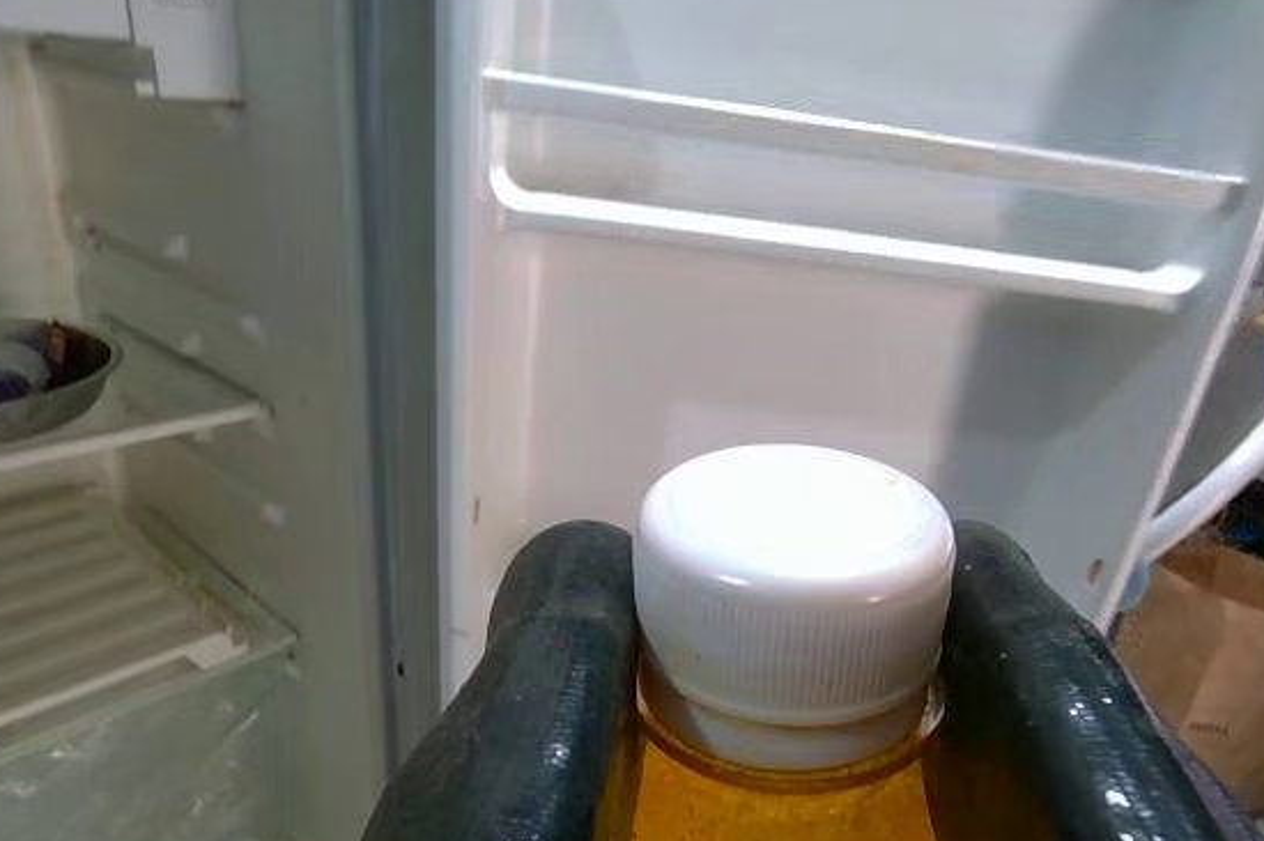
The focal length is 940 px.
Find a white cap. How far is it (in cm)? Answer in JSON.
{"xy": [789, 561], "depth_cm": 7.3}
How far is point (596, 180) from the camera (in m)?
0.405
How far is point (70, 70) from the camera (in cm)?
61.2
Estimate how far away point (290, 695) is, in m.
0.693
